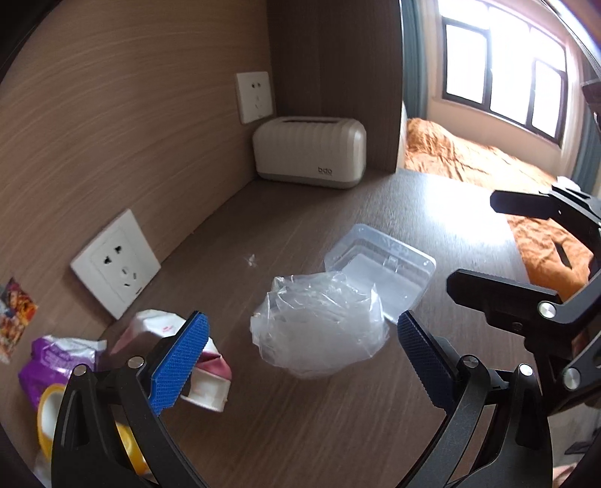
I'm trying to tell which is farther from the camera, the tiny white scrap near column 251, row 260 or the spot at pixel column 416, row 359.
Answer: The tiny white scrap near column 251, row 260 is deeper.
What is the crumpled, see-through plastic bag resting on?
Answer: The bag is resting on the brown wood-grain desktop.
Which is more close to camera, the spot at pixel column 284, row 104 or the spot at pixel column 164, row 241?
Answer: It's the spot at pixel column 164, row 241.
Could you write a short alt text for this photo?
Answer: A black gripper reaches over a wooden desktop scattered with packaging, with a bedroom and bright window behind.
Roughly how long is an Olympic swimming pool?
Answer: An Olympic swimming pool is 50 metres long.
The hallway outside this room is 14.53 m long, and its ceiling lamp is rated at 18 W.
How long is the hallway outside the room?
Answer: 14.53 m
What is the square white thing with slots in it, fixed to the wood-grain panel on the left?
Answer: It is an electrical wall socket.
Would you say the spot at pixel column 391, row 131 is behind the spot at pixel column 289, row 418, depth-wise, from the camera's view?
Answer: yes
